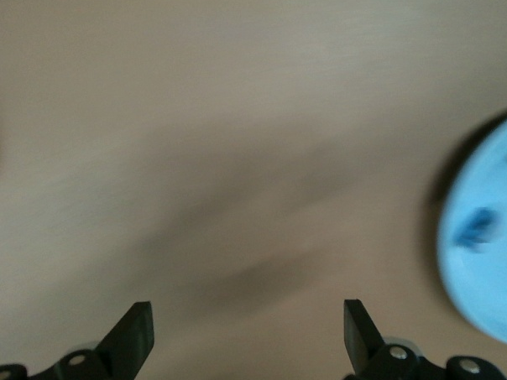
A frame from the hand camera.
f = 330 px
**Question:** teleop check: sideways distance from claw to the blue plate at (504, 286)?
**Answer:** right by 7.8 in

**Question:** How far does the TCP still need to travel forward to reach the level of the blue plate at (504, 286)?
**Answer:** approx. 3.4 in

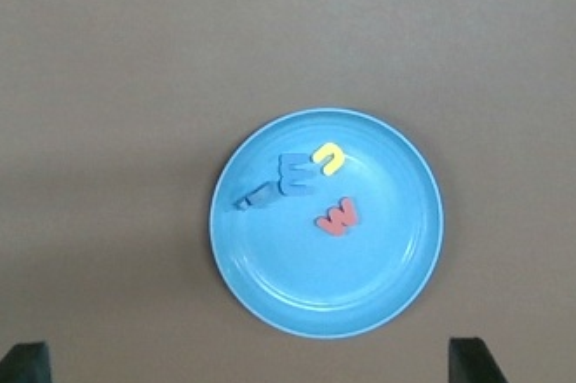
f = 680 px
**Question:** teleop check: sideways distance from claw to the blue plate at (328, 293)?
**Answer:** right by 1.7 in

**Question:** How far does the TCP still need to travel forward to reach the level of the blue plate?
**Answer:** approx. 16.1 in

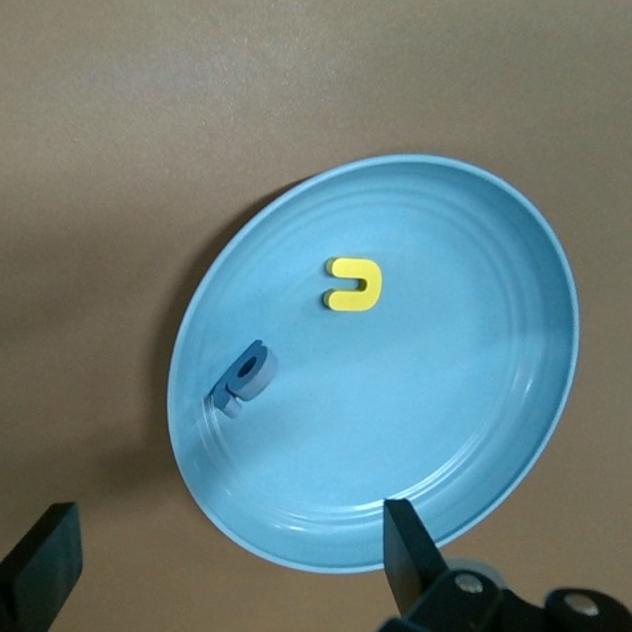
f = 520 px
**Question:** teleop check: sideways distance from claw to the small yellow letter at (372, 284)?
**Answer:** right by 2.3 in

**Question:** How far does the TCP still need to travel forward to reach the level of the dark blue letter at (244, 380)?
**Answer:** approx. 2.0 in

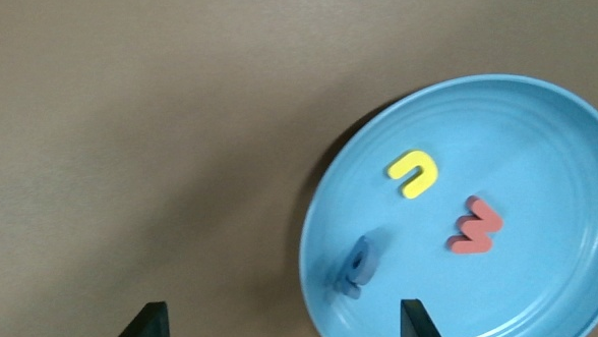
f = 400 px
**Question:** teleop check: sideways distance from claw to the blue-grey letter?
**Answer:** right by 1.5 in

**Question:** How far does the TCP still need to travel forward to reach the level of the blue-grey letter?
**Answer:** approx. 2.3 in

